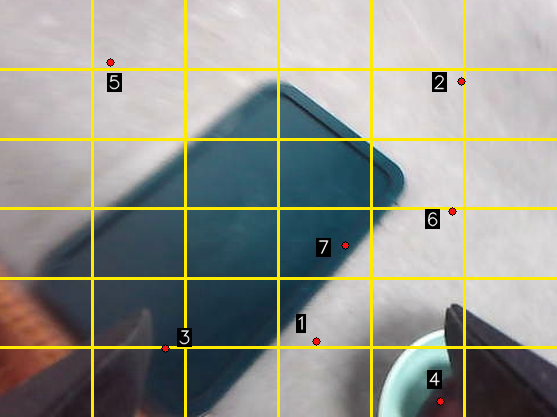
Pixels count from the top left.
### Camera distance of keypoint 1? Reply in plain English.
The z-distance from the camera to keypoint 1 is 38.1 cm.

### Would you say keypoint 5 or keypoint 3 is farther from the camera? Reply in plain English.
Between keypoint 5 and keypoint 3, the greater distance from the camera belongs to keypoint 5.

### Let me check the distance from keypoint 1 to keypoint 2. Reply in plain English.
The 3D distance between keypoint 1 and keypoint 2 comes to 29.0 cm.

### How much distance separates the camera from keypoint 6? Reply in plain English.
Keypoint 6 appears at a camera distance of 43.4 cm.

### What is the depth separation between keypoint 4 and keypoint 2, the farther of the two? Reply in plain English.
Keypoint 2 is more remote from the camera than keypoint 4 by 16.9 cm.

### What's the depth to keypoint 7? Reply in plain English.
Along the camera's viewing axis, keypoint 7 is 41.1 cm out.

